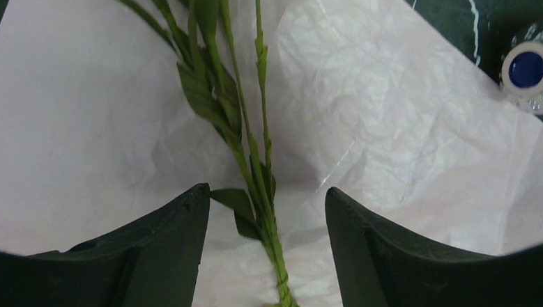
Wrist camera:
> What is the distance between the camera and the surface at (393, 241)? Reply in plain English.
I'd say 8 cm.
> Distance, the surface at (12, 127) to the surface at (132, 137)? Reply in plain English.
About 6 cm, straight-line.
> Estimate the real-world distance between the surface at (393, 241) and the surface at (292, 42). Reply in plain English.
I'd say 10 cm.
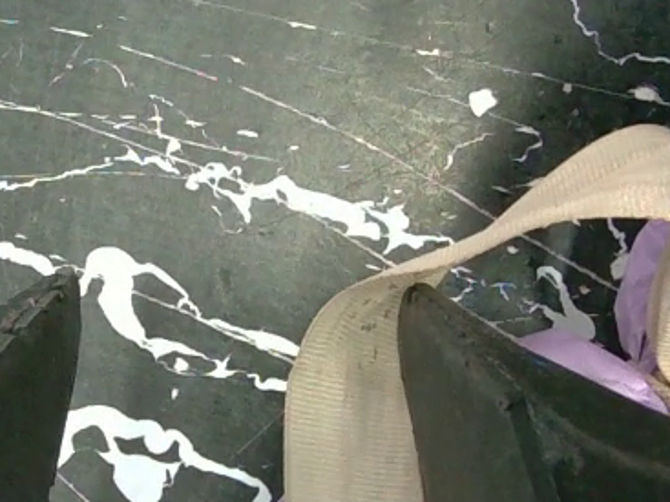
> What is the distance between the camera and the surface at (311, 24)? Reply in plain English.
I'd say 19 cm.
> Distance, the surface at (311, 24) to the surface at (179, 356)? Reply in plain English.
About 9 cm, straight-line.
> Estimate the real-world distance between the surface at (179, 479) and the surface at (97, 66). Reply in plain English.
I'd say 11 cm.
